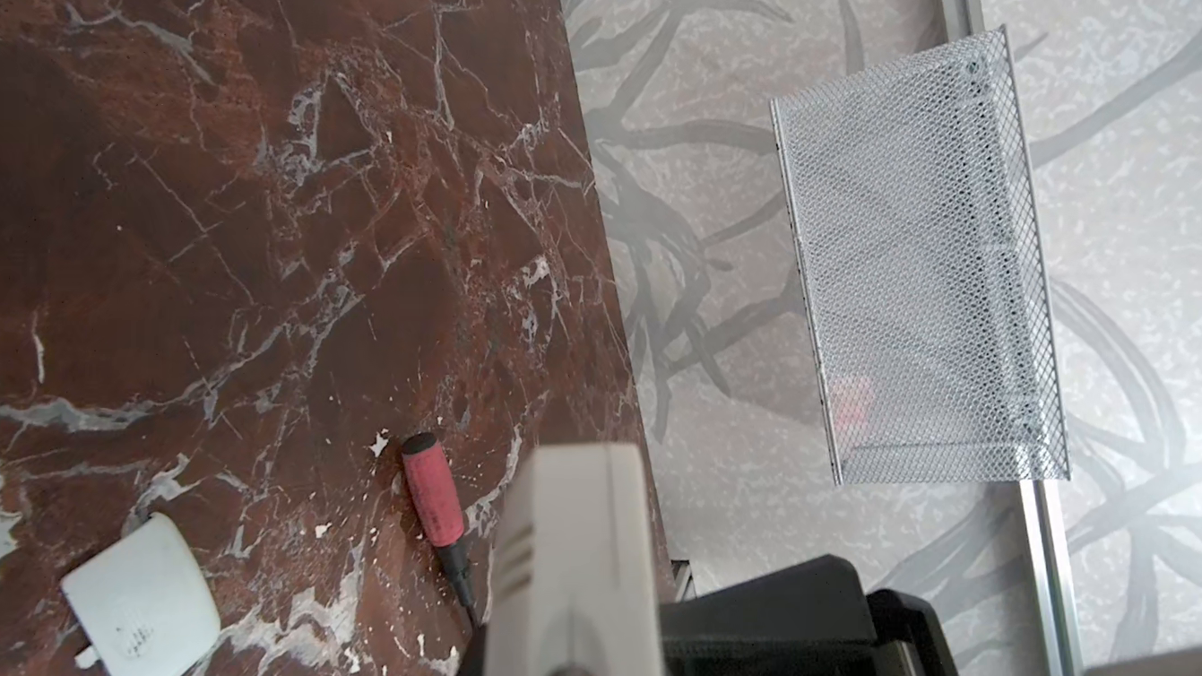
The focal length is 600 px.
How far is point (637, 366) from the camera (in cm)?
73.9
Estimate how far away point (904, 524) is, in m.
0.65
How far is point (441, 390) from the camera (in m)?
0.36
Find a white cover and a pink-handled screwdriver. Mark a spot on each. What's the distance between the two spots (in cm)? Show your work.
White cover: at (142, 624), depth ≈ 19.4 cm
Pink-handled screwdriver: at (435, 494), depth ≈ 31.5 cm
Gap across the image ≈ 6.8 cm
Depth gap = 31.5 − 19.4 = 12.1 cm
Total distance = √(gap across the image² + depth gap²) = √(6.8² + 12.1²) = 13.9 cm
